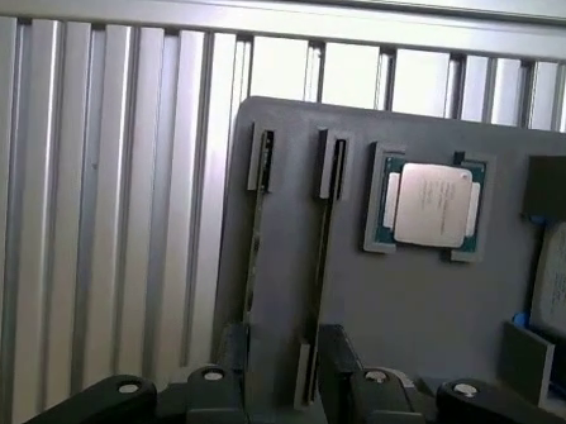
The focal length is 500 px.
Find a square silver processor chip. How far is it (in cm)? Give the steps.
Pixel: (433, 208)
Edges: (427, 244), (439, 165)
Span in the image = √((439 − 427)² + (244 − 165)²) = 80 px
Actual span ≈ 4.1 cm
Distance = focal length × actual span / span in the image = 500 × 4.1 / 80 = 25.6 cm
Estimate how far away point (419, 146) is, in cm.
27.1
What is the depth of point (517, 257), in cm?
27.5
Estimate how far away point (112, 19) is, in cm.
27.1
